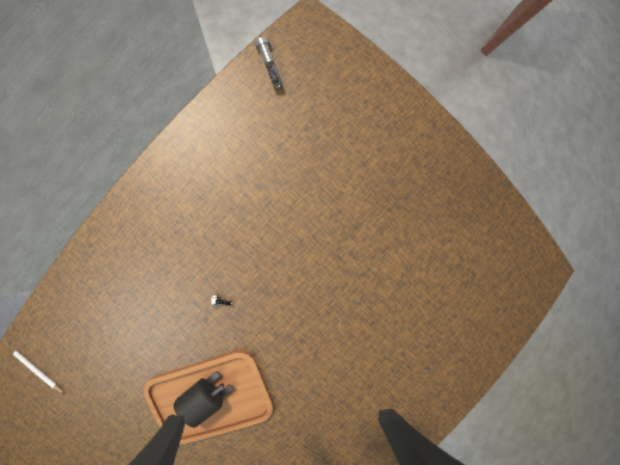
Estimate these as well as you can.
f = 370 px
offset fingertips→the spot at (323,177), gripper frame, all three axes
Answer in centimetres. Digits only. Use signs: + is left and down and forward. (-6.6, -13.9, 28.4)
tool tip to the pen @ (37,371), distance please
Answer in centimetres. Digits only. 43.1
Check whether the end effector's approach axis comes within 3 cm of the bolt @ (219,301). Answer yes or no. No
